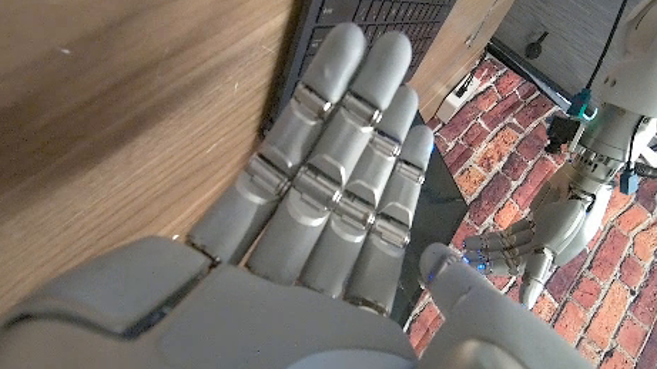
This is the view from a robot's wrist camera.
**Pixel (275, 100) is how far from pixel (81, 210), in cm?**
14 cm

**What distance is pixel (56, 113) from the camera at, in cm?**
14 cm

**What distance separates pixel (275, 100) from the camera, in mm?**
251 mm

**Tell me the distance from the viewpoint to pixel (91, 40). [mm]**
131 mm

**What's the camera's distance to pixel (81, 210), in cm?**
17 cm

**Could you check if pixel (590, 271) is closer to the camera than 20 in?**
nope

